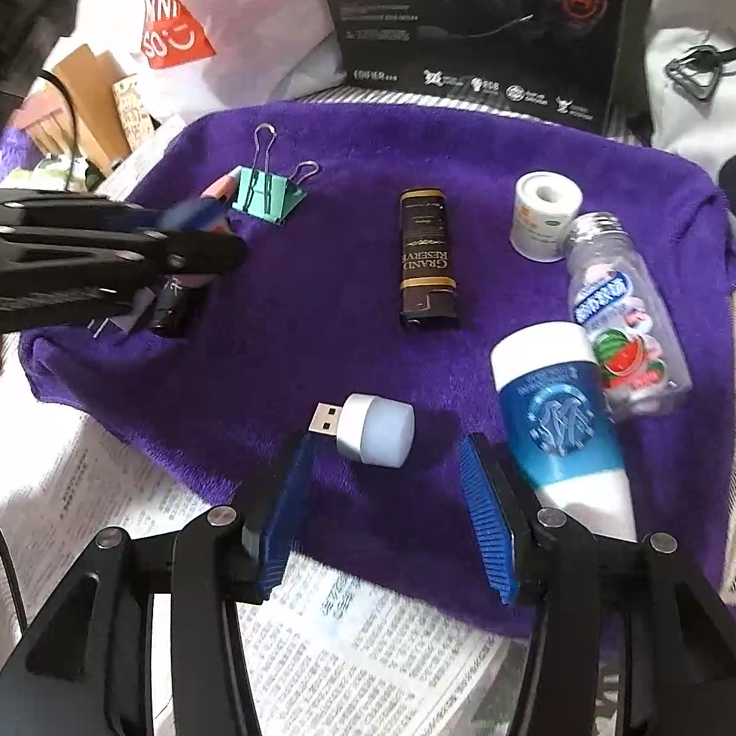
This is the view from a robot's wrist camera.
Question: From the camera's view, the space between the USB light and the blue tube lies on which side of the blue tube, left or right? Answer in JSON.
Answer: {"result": "left"}

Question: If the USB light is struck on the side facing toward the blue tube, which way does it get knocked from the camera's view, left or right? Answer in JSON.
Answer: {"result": "left"}

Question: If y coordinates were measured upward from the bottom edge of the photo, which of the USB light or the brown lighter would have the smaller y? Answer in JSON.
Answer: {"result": "the USB light"}

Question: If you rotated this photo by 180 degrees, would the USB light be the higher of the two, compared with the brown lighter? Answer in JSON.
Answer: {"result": "yes"}

